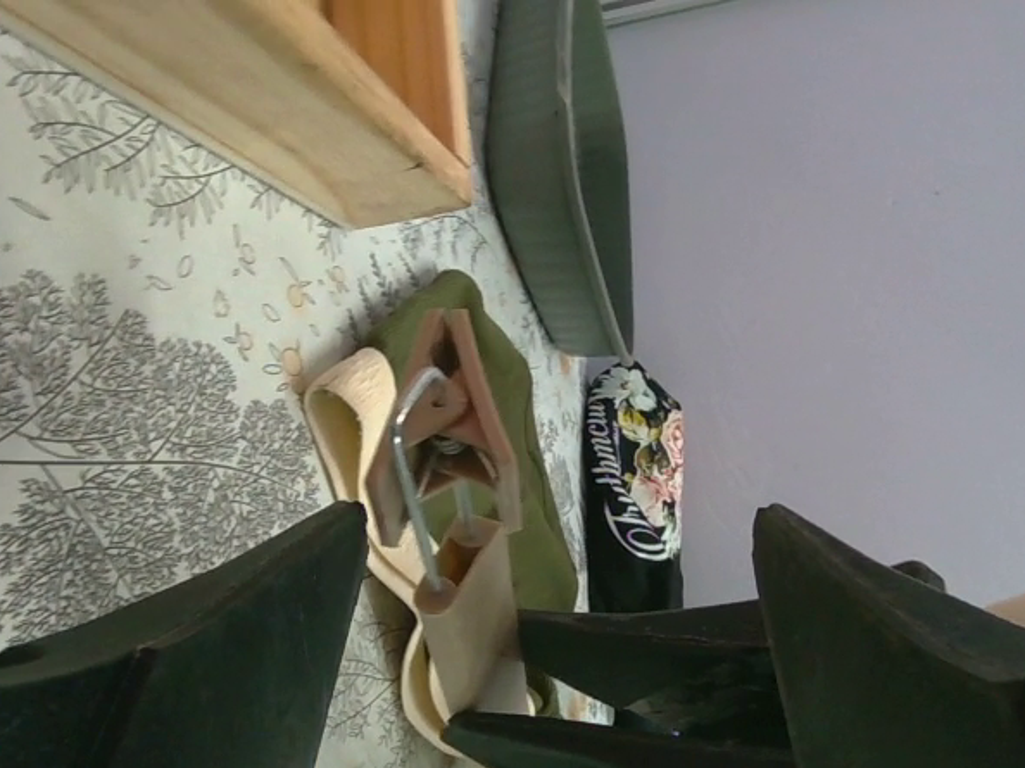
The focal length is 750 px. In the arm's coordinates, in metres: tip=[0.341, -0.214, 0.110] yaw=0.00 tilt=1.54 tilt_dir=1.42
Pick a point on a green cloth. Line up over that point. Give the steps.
Green cloth: pixel (544, 577)
Where the gripper would land: (118, 558)
Gap right in the image: about 0.285 m
Gap up in the image: about 0.093 m, after correcting for the viewing angle (in raw pixels, the point is below the landing spot)
Image right, in the arm's axes = (cos(yaw), sin(yaw)) = (cos(0.00), sin(0.00)) = (1.000, 0.000)
Image up, in the arm's axes = (-sin(yaw), cos(yaw)) = (0.000, 1.000)
Move = gap right * image right + gap up * image up = 0.285 * (1.000, 0.000) + 0.093 * (0.000, 1.000) = (0.285, 0.093) m
Target = tip + move = (0.341, -0.214) + (0.285, 0.093) = (0.626, -0.121) m
Length of the move = sqrt(0.285^2 + 0.093^2) = 0.300 m
Already lined up (within 0.02 m)? 0.300 >= 0.02, so no
